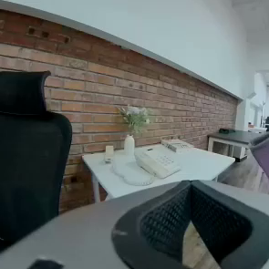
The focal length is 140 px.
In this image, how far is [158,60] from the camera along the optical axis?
3.167ft

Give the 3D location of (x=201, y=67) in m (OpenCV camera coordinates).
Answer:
(0.632, -0.664, 1.141)

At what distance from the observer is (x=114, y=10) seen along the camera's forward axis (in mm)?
617

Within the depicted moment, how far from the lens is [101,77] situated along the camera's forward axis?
834mm

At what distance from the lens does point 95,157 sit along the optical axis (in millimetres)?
853

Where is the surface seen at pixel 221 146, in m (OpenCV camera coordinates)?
(1.484, 0.253, 2.073)

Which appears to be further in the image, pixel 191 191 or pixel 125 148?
pixel 125 148

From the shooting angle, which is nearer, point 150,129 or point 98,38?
point 98,38

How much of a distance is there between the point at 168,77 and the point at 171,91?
0.135m

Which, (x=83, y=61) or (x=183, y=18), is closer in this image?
(x=83, y=61)

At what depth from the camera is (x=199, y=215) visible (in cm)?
9.1

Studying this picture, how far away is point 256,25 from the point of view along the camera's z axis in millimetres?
1554

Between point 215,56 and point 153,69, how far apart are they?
909 mm

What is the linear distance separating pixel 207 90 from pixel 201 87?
5.81 inches

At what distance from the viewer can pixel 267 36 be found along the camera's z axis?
4.889ft

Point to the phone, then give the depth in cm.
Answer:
(158, 160), 69.8 cm

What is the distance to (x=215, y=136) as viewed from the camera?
1622 mm

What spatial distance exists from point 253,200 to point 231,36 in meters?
2.464
